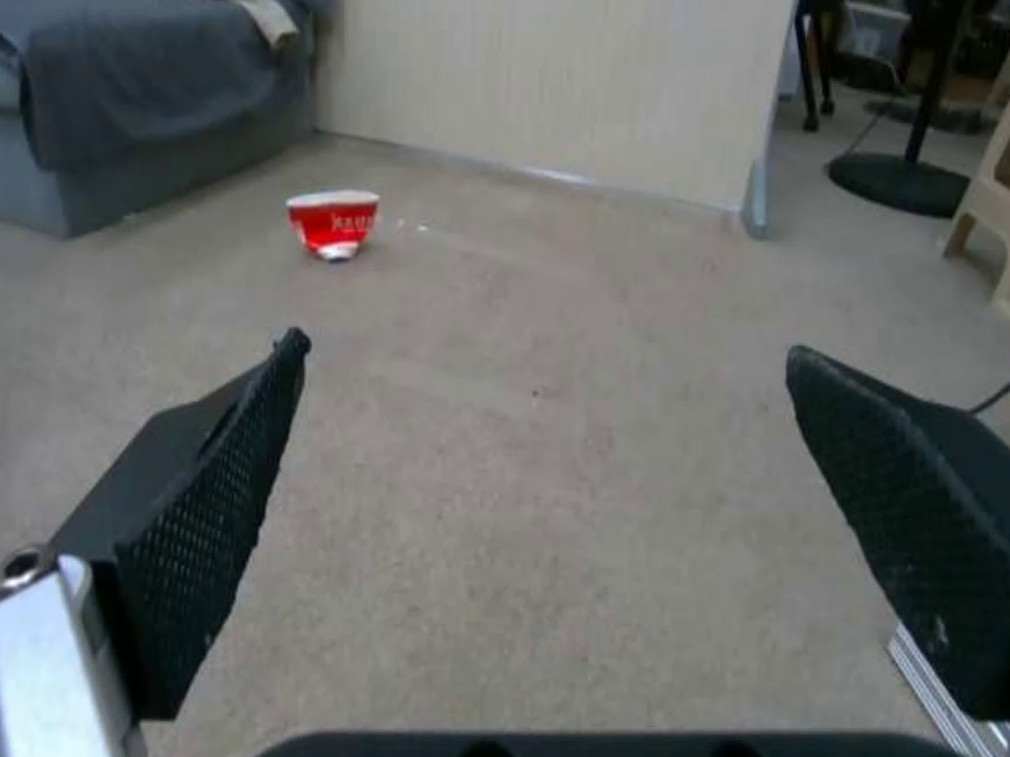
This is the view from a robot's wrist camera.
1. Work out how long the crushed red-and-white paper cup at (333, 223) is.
5.5 in, roughly.
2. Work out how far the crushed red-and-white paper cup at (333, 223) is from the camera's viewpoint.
Maybe 38.9 in.
